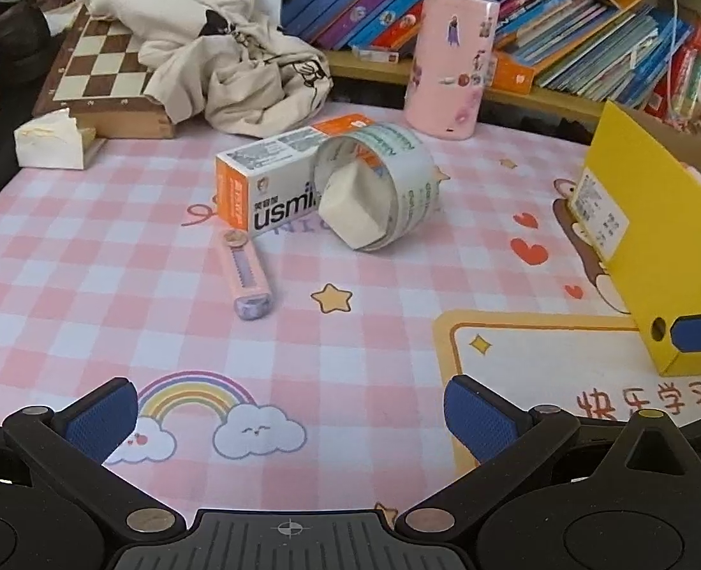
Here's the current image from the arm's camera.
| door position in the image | no door visible |
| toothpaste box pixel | <272, 183> |
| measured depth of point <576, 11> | 0.554 m |
